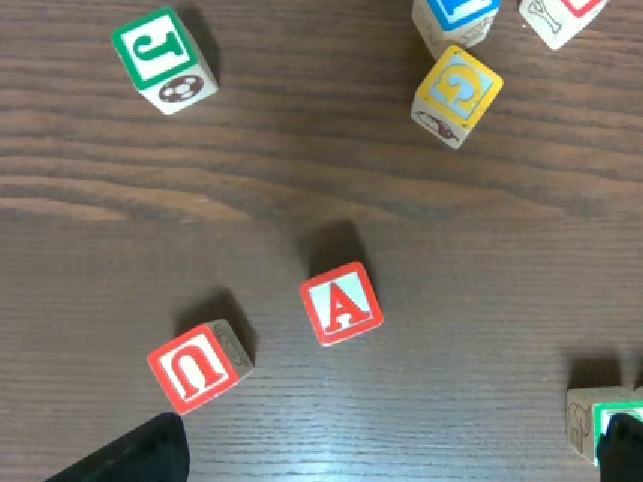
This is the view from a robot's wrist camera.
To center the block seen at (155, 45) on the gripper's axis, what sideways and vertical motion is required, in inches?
4 in to the left, then 3 in up
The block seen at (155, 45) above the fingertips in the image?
yes
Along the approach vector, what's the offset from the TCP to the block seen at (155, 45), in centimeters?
about 16 cm
